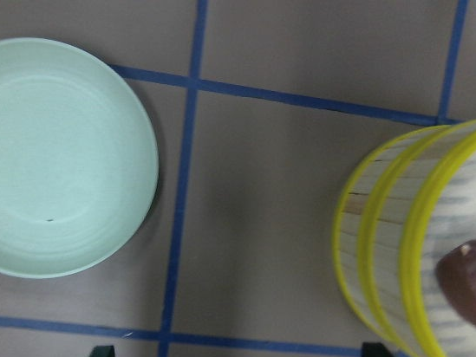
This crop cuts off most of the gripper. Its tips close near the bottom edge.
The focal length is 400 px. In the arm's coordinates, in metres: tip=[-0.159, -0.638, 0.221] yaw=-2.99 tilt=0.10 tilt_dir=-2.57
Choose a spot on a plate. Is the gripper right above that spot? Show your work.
Plate: at (41, 151)
Where the gripper would land: (195, 255)
Offset right in the image ≈ -0.137 m
Offset up in the image ≈ 0.099 m
Image right, in the arm's axes = (cos(yaw), sin(yaw)) = (cos(-2.99), sin(-2.99)) = (-0.989, -0.151)
Image up, in the arm's axes = (-sin(yaw), cos(yaw)) = (0.151, -0.989)
Move = offset right * image right + offset up * image up = -0.137 * (-0.989, -0.151) + 0.099 * (0.151, -0.989) = (0.150, -0.077) m
Goal = tip + move = (-0.159, -0.638) + (0.150, -0.077) = (-0.009, -0.715) m
Distance to move = sqrt(0.150^2 + (-0.077)^2) = 0.169 m
Lined up (within 0.02 m)? 0.169 >= 0.02, so no
